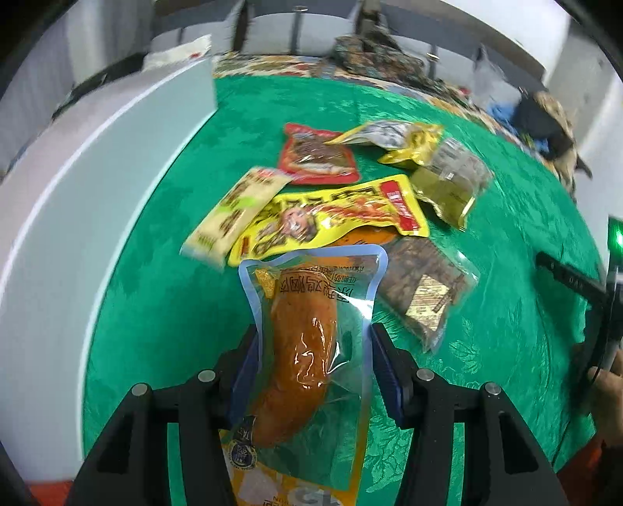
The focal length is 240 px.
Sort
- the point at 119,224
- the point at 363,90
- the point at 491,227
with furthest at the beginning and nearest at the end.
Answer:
the point at 363,90 > the point at 491,227 > the point at 119,224

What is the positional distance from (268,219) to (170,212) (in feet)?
0.32

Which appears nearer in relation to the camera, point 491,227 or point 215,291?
point 215,291

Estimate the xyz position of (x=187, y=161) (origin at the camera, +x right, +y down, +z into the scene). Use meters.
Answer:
(-0.145, -0.119, 0.226)

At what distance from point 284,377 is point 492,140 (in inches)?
24.72

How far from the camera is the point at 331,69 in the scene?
0.69 meters

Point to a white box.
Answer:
(97, 187)

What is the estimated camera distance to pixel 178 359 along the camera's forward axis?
13.2cm

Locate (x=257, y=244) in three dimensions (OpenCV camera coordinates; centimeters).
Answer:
(-4.2, -1.6, 17.2)

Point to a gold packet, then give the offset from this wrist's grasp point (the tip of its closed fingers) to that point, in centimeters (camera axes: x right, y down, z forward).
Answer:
(452, 181), offset (12.8, -11.4, 5.6)

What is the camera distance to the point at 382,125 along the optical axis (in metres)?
0.24

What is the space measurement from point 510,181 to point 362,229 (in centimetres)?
34.5

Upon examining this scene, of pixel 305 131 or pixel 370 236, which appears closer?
pixel 370 236

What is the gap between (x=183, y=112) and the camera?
0.21 m

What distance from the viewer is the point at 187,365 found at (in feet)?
0.43

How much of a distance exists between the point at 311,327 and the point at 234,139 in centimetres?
25.7

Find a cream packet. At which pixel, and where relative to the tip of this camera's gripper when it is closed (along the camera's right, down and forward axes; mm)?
(234, 212), offset (-59, -75, 37)

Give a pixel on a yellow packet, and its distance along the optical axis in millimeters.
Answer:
(331,218), 183 millimeters

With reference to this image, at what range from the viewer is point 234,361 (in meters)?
0.08

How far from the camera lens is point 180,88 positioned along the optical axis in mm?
181

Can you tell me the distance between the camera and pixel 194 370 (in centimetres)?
13.0

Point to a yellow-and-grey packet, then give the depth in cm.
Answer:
[397,140], 23.3 cm

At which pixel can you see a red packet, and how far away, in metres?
(317, 154), 0.229 metres
